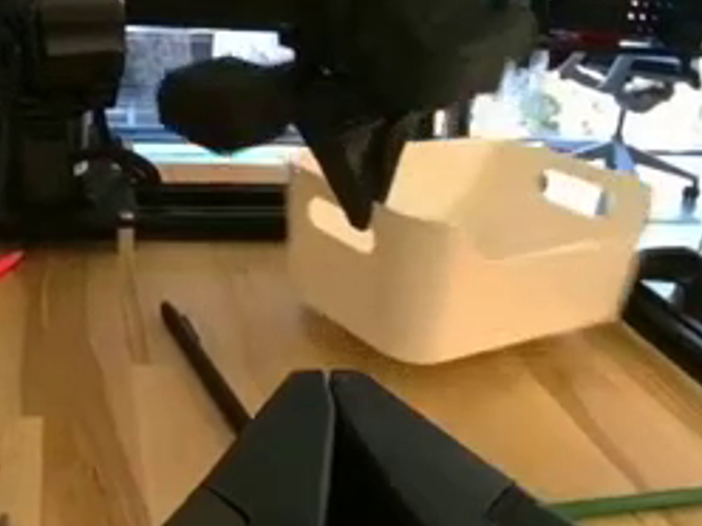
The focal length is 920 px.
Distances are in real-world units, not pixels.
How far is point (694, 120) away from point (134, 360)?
11.915 ft

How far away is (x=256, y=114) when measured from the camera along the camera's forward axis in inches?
16.38

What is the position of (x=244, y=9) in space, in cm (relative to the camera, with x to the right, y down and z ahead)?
(-12.1, -28.3, 101.4)

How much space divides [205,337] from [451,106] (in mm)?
191

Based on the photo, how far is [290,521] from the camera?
6.8 cm

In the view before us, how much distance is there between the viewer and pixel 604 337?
0.578 metres

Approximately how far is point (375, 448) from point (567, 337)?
1.650 feet

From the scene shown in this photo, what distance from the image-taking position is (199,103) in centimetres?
41.8

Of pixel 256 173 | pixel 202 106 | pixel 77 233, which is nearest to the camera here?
pixel 202 106

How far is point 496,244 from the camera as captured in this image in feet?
2.227

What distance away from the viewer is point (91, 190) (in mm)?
622

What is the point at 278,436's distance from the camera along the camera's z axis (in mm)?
85

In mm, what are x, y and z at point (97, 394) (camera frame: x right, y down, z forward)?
(-126, 65, 444)

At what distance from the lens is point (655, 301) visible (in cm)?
60.8

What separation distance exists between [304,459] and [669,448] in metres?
0.428

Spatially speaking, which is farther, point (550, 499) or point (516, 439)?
point (516, 439)

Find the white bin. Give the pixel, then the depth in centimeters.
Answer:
[465,247], 47.9 centimeters

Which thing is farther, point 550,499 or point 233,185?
point 233,185
